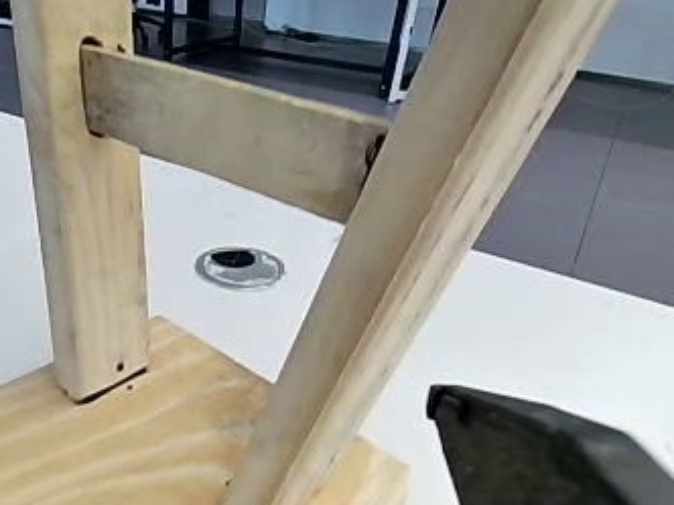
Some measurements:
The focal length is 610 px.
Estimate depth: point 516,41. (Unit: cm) 11.2 centimetres
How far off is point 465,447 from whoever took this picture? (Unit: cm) 9.2 centimetres
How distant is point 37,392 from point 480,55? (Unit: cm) 18.2 centimetres
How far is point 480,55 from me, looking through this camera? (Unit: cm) 11.5 centimetres
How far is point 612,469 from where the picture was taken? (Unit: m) 0.068 metres
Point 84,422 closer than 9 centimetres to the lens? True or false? false
